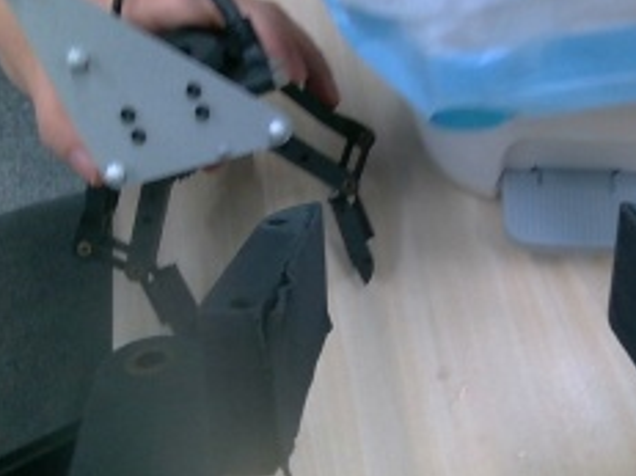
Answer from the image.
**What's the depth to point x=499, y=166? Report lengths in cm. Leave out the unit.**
26.7

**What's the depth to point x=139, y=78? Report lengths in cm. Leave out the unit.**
19.8

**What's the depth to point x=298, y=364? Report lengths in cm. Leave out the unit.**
8.6

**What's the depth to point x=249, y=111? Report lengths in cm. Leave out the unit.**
20.3

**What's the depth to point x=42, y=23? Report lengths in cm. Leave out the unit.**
19.1

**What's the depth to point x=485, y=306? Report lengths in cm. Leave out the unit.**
28.0

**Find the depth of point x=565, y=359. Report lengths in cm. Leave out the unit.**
26.2

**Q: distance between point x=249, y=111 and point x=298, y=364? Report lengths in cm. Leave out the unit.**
13.3

